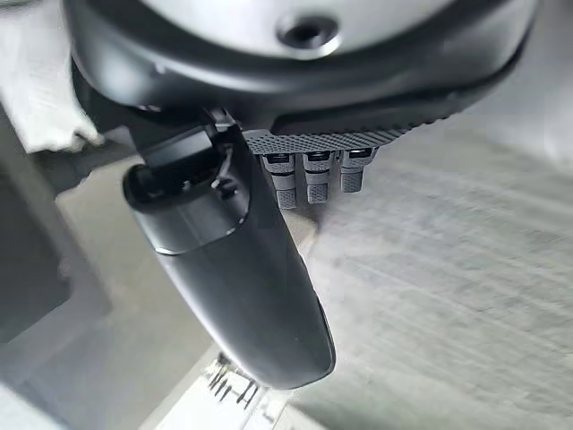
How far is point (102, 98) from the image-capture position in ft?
0.17

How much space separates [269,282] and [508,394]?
3.276ft

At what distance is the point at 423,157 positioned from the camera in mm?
569

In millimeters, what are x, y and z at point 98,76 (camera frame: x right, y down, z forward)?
(-31, -25, 45)

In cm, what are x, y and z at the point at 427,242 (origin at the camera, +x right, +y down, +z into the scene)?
(34.3, 4.3, 64.6)

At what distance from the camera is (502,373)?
0.70 m

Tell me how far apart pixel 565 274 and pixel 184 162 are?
75.9cm

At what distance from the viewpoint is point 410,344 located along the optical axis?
0.81 m

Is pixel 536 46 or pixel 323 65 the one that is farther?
pixel 536 46

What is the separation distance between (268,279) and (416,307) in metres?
0.81

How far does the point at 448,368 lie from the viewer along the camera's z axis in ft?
2.57

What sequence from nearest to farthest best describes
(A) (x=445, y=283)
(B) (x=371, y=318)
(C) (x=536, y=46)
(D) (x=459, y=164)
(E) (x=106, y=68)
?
(E) (x=106, y=68), (C) (x=536, y=46), (D) (x=459, y=164), (A) (x=445, y=283), (B) (x=371, y=318)

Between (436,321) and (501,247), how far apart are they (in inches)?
10.79

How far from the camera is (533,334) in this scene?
613 mm

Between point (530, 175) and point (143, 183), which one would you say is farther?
point (530, 175)

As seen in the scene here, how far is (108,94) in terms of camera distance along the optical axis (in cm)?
4.8

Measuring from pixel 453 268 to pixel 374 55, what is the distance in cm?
72.6

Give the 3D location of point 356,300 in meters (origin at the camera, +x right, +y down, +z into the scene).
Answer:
(0.225, 0.240, 0.843)

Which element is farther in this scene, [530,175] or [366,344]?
[366,344]

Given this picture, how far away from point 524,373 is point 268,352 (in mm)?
916

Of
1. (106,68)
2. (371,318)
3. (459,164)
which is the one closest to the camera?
(106,68)

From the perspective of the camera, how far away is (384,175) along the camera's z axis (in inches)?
24.68

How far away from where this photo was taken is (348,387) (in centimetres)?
106.8
